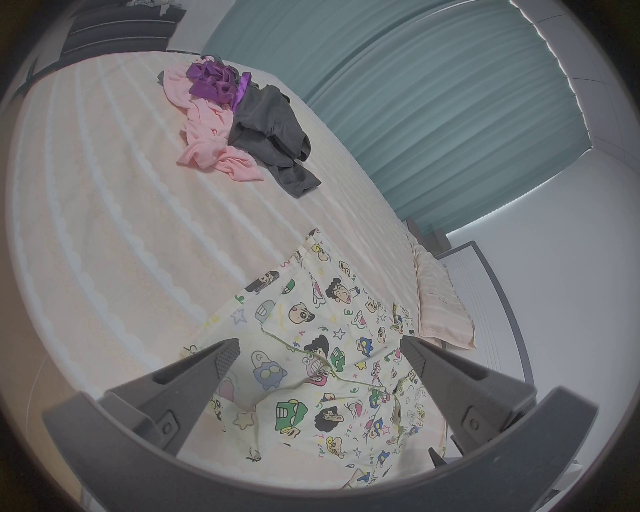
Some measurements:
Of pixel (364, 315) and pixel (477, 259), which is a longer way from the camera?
pixel (477, 259)
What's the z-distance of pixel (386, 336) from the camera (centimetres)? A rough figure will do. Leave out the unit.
41
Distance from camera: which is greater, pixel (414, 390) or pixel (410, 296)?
pixel (410, 296)
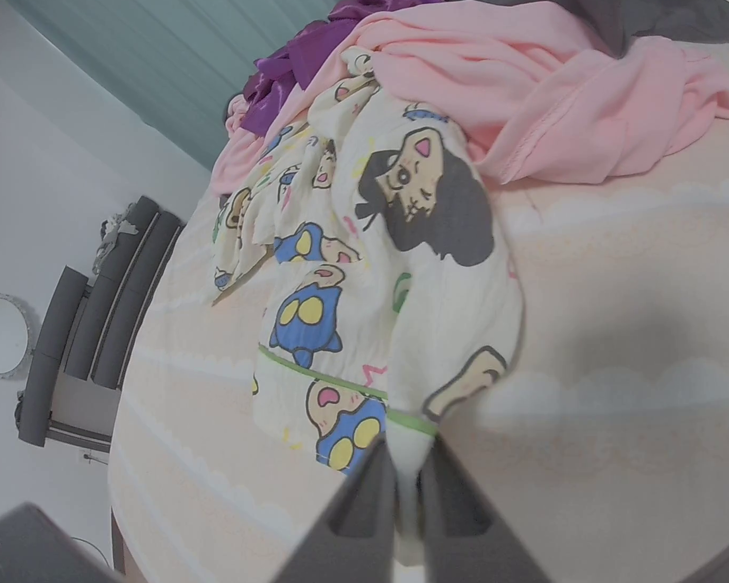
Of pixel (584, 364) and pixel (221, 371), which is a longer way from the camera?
pixel (221, 371)
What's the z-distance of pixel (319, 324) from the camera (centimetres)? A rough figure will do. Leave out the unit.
11
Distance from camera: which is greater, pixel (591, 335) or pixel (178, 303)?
pixel (178, 303)
